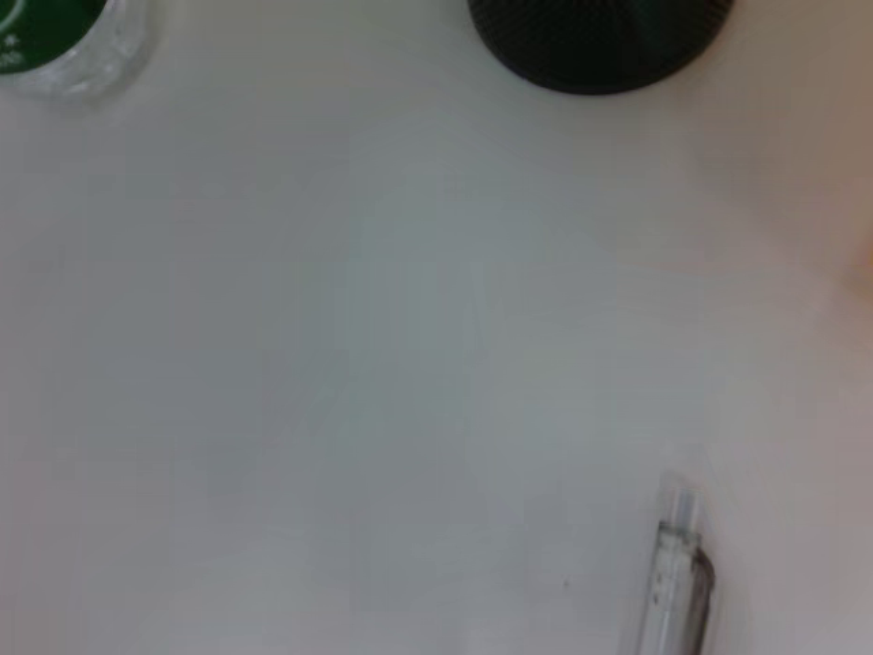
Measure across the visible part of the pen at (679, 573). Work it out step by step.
True size: about 1.6 cm
Edges: (650, 568), (713, 579)
Size in pixels = sqrt((713 - 650)^2 + (579 - 568)^2) = 64 px
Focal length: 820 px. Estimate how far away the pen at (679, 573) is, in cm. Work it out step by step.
Depth = focal length * true size / size in pixels = 820 * 1.6 / 64 = 20.5 cm
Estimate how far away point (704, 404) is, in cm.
22.2
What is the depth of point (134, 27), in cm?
26.3
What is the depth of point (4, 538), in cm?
24.6
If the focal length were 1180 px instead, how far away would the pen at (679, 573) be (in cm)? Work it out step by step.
Depth = focal length * true size / size in pixels = 1180 * 1.6 / 64 = 29.5 cm
